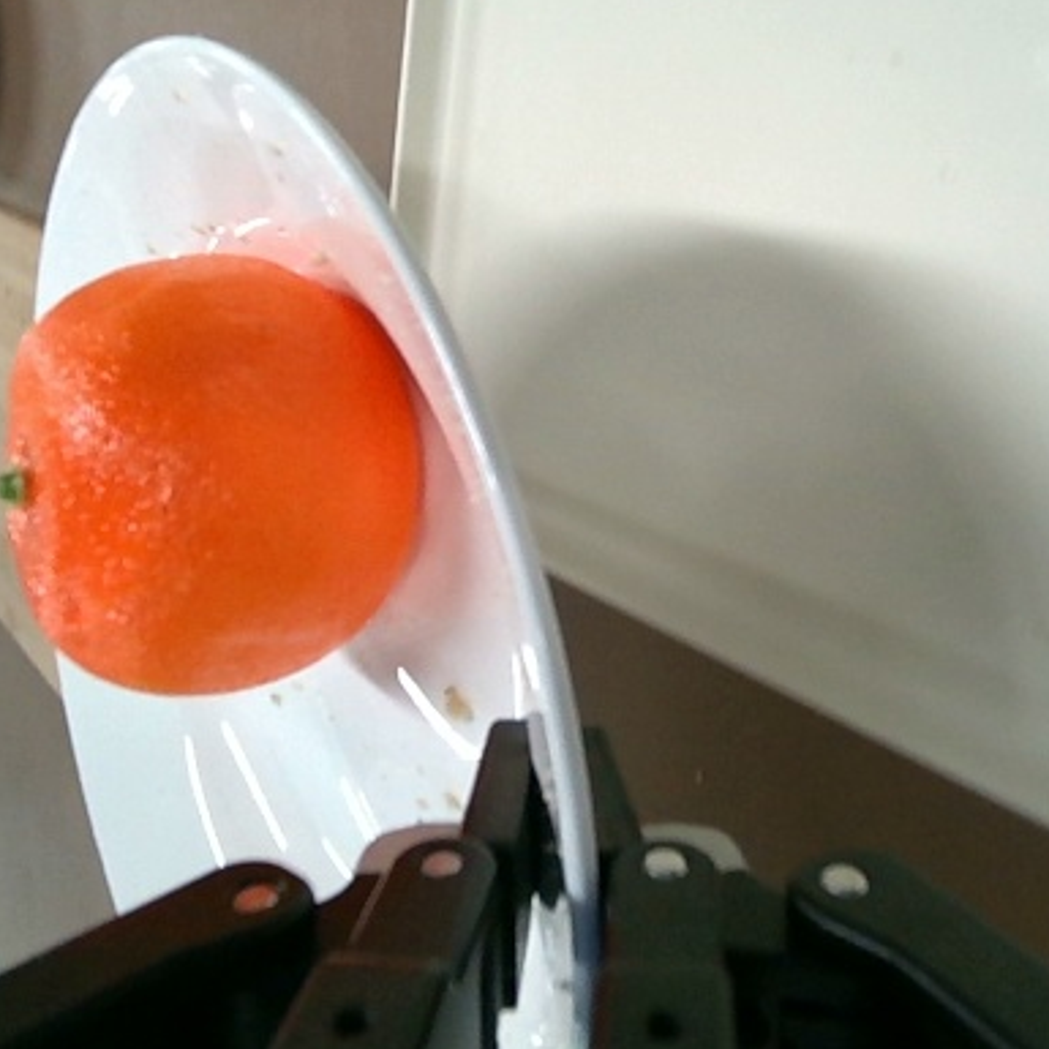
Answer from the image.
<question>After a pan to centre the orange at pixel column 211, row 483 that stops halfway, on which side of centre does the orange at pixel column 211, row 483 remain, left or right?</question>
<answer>left</answer>
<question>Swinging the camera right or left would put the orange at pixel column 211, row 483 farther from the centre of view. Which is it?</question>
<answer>right</answer>
